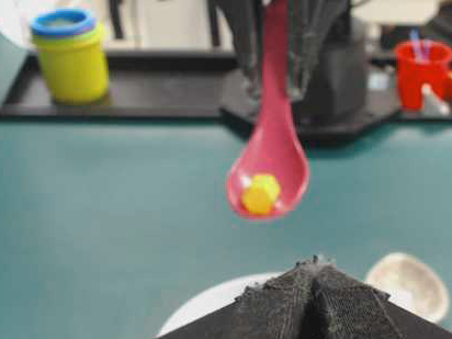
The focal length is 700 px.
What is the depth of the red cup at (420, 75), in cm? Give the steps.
Actual size ≈ 5.7 cm
Endpoints: (397, 75), (447, 75)
Size in the image = 447 − 397 = 50 px
Distance = focal length × actual size / size in the image = 700 × 5.7 / 50 = 79.8 cm
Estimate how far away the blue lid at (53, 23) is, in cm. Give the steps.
Actual size ≈ 6.9 cm
Endpoints: (31, 23), (94, 23)
Size in the image = 94 − 31 = 63 px
Distance = focal length × actual size / size in the image = 700 × 6.9 / 63 = 76.7 cm
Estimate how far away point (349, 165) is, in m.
0.684
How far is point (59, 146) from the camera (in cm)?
70.3
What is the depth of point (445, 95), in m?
0.807
